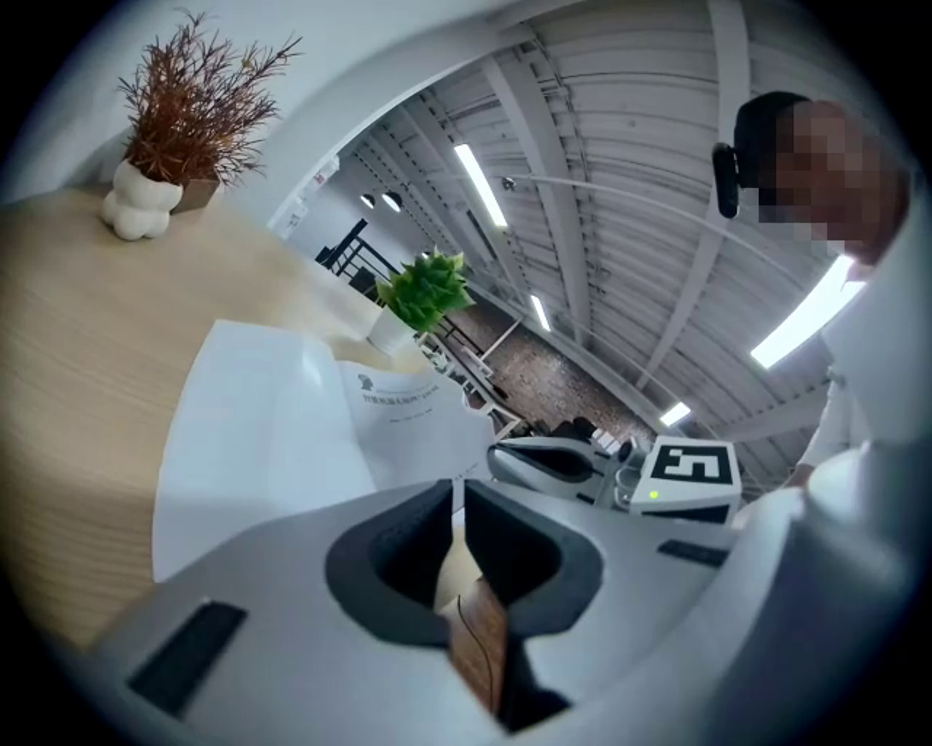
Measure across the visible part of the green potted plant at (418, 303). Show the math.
Physical span ≈ 14.7 cm
Edge pixels: (400, 275), (433, 325)
Span in the image = √((433 − 400)² + (325 − 275)²) = 60 px
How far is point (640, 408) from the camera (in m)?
3.53
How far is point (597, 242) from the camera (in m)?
2.21
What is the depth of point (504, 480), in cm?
17.6
